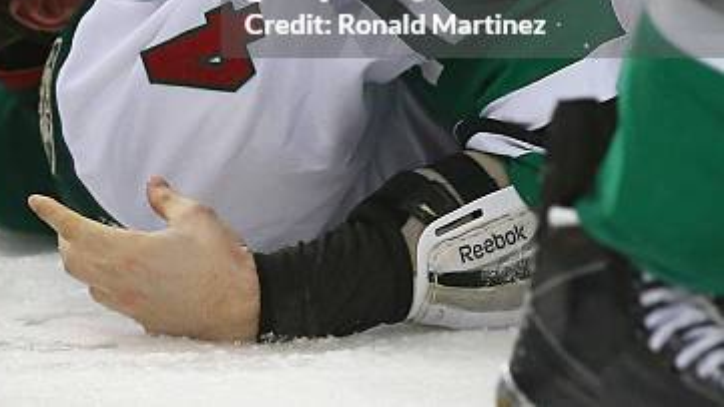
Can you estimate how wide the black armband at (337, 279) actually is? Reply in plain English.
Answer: I'd put it at 0.08 metres.
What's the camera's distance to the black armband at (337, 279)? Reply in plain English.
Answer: Approximately 2.57 metres.
